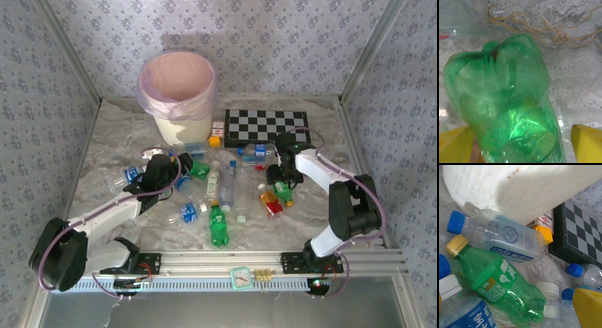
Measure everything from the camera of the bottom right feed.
Operator: am I lined up on the gold-capped green bottle located at (502, 290) to within 3 cm
(yes/no)
Robot: no
Operator: How far does the hand have to reach forward to get level with the gold-capped green bottle located at (502, 290)? Use cm. Number only.
Robot: 5.3
